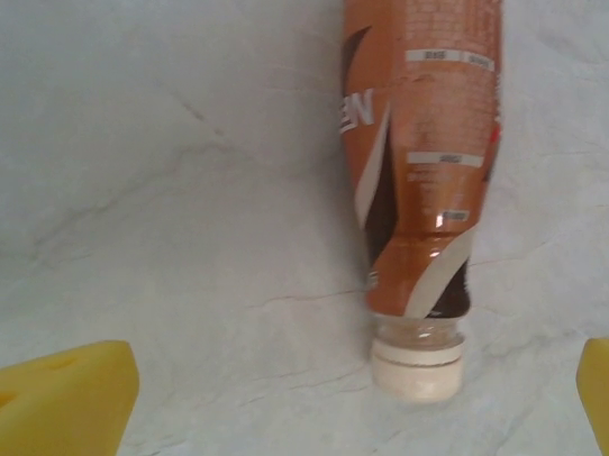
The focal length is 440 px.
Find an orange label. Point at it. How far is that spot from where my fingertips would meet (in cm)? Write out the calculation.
Where the fingertips would meet: at (356, 363), depth: about 9.3 cm
Orange label: at (423, 5), depth: about 14.1 cm
Ahead = object depth - fingertip depth = 14.1 - 9.3 = 4.8 cm
Right of the fingertips: about 2.2 cm
Down from the fingertips: about -9.7 cm
Total distance = sqrt(ahead^2 + right^2 + down^2) = sqrt(4.8^2 + 2.2^2 + (-9.7)^2) = 11.0 cm
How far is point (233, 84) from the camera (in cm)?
16.6
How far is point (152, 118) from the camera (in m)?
0.154
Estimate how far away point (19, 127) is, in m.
0.139
